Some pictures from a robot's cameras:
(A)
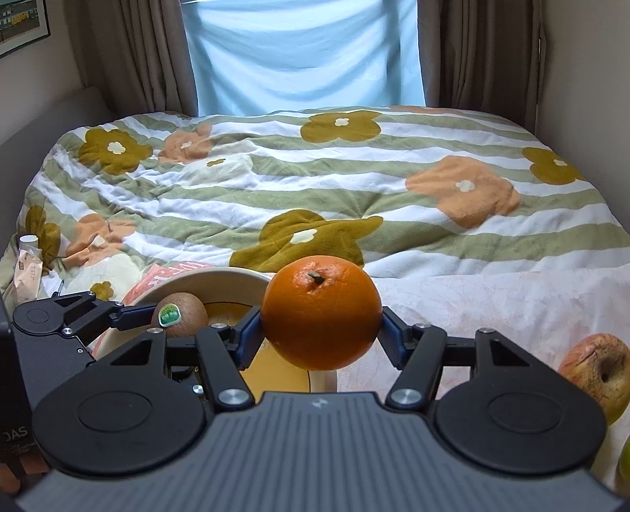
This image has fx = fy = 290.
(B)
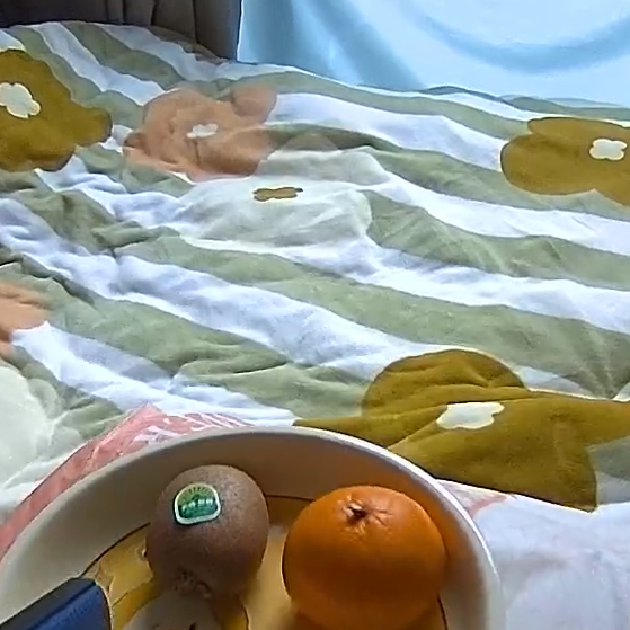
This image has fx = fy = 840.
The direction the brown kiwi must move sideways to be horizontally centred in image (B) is right.
